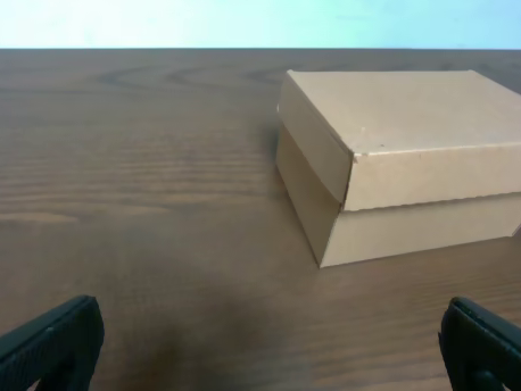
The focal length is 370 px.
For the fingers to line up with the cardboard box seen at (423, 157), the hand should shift 96 mm to the right.
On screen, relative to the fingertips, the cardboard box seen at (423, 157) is higher.
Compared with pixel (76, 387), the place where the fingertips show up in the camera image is higher.
